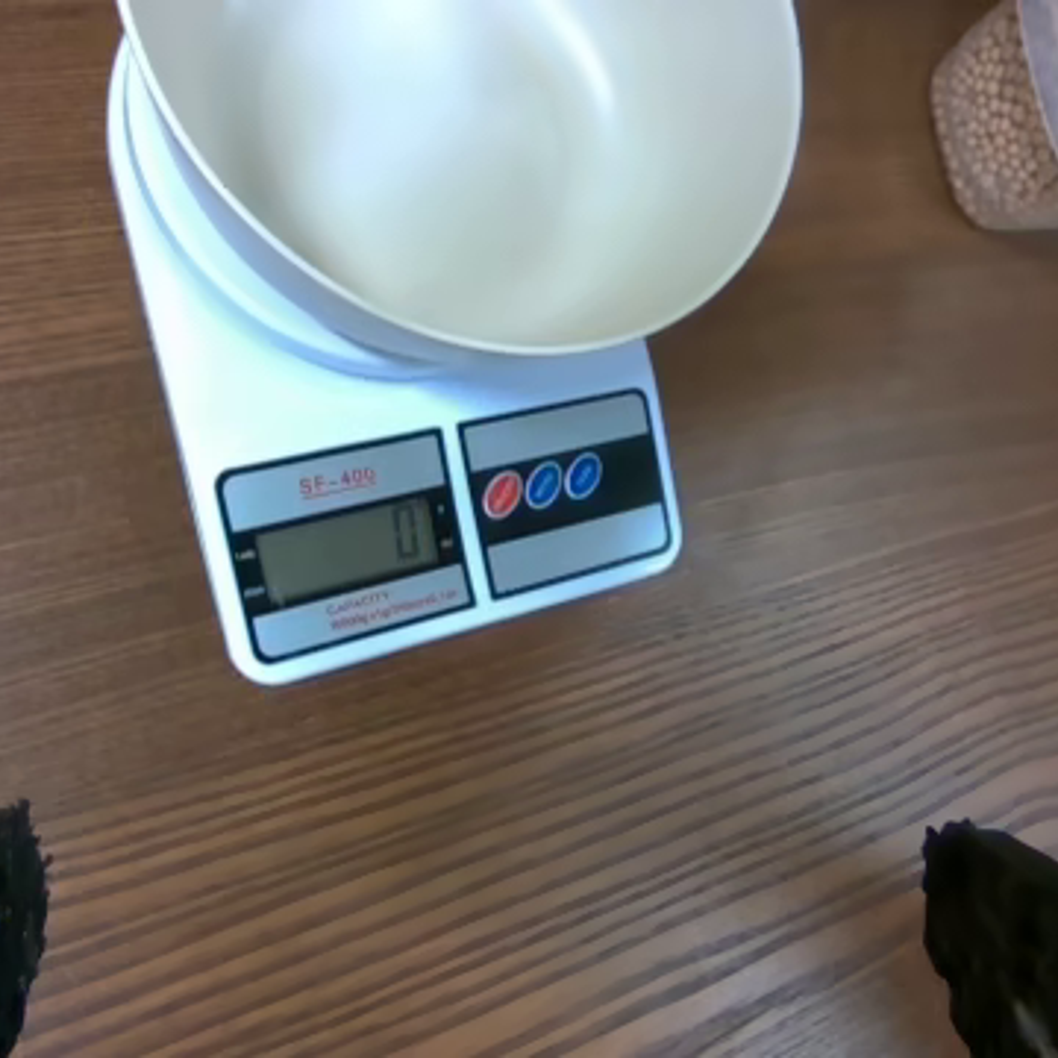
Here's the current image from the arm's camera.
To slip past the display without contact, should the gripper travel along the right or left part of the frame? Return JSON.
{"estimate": "right"}
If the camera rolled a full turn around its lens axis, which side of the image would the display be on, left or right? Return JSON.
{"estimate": "left"}
